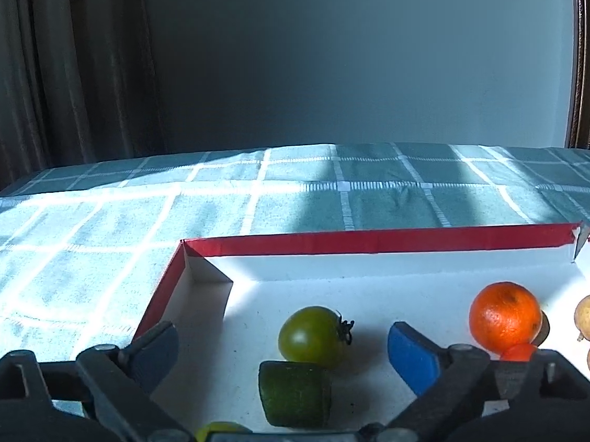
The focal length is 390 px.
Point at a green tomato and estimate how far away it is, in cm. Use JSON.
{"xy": [311, 338], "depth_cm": 18.5}
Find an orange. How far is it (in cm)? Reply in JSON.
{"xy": [505, 325], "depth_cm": 18.0}
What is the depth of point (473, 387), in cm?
7.5
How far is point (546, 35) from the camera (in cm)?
74.6
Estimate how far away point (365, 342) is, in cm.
21.5
